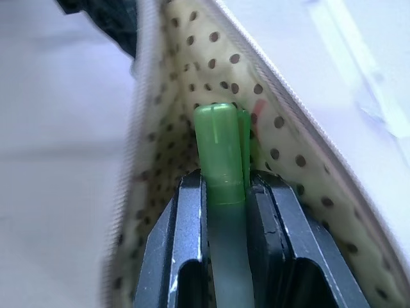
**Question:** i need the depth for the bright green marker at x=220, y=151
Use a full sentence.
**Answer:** Seen from the camera, the bright green marker at x=220, y=151 lies at a depth of 86 millimetres.

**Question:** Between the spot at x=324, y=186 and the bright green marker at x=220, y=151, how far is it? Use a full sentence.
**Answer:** The spot at x=324, y=186 lies at a distance from the bright green marker at x=220, y=151 of about 34 millimetres.

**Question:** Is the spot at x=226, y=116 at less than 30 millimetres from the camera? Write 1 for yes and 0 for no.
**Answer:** 0

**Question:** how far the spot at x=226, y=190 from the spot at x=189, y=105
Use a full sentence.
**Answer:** The straight-line distance between the spot at x=226, y=190 and the spot at x=189, y=105 is 36 millimetres.

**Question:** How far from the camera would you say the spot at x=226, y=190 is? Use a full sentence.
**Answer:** In camera coordinates, the spot at x=226, y=190 has a depth of 87 millimetres.

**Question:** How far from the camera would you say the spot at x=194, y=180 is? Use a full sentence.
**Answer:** Seen from the camera, the spot at x=194, y=180 lies at a depth of 84 millimetres.

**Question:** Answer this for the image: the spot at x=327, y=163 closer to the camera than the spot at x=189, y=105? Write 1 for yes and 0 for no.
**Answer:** 1

